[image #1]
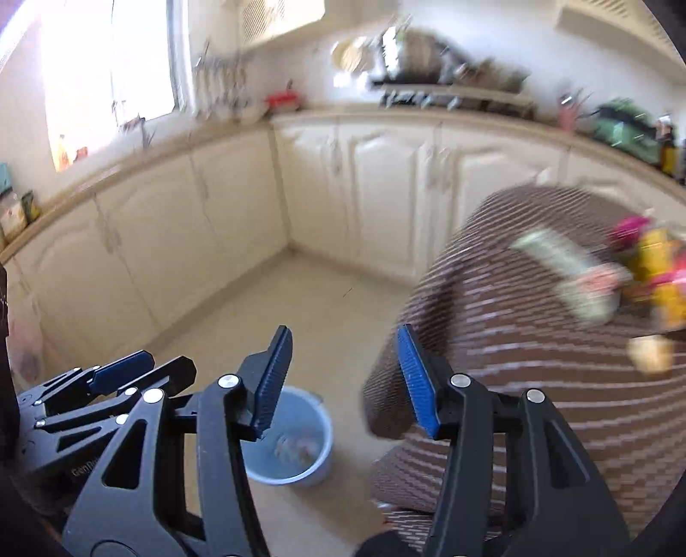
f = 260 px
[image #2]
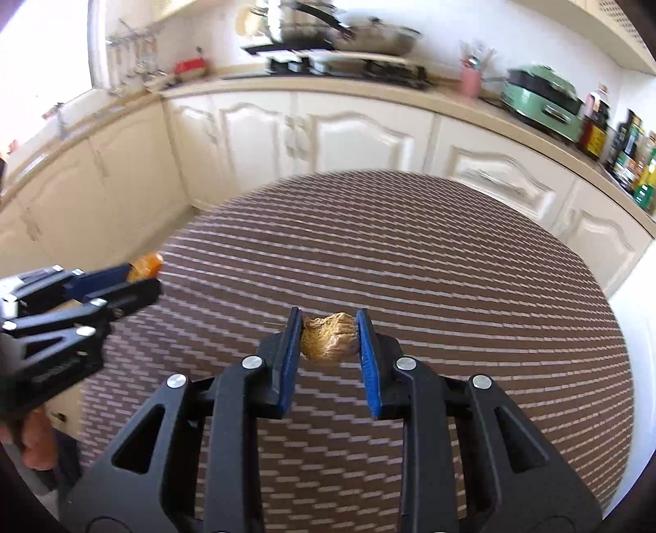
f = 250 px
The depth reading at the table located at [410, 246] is 22.9 cm.
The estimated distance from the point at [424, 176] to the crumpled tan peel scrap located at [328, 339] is 29.9 cm.
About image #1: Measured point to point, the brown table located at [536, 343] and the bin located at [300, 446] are 74.6 cm apart.
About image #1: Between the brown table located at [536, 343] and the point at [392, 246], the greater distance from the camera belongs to the point at [392, 246].
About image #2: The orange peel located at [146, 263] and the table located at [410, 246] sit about 21.8 cm from each other.
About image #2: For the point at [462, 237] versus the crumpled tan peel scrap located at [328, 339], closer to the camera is the crumpled tan peel scrap located at [328, 339].
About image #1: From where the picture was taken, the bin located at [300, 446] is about 63.0 cm away.
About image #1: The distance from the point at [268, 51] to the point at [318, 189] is 127.9 cm.
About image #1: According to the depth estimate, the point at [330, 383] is 85.6 cm from the camera.
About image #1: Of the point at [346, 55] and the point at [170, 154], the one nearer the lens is the point at [170, 154].
